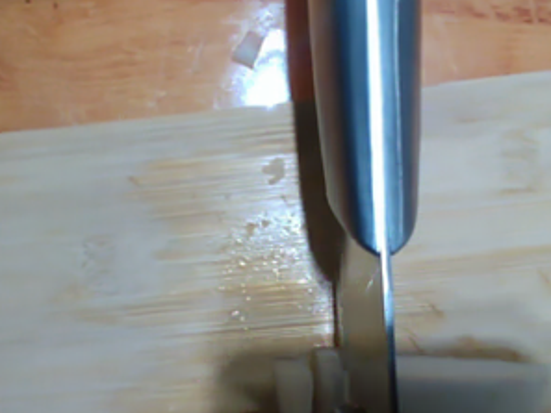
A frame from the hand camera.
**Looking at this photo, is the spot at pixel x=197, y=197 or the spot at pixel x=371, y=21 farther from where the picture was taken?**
the spot at pixel x=197, y=197

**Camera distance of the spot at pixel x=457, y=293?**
267mm

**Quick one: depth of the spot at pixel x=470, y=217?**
268mm

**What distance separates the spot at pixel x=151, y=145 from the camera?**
267mm

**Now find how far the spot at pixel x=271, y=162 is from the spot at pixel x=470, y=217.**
65mm

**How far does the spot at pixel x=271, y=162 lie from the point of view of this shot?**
268mm

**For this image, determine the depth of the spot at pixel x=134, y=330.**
265mm

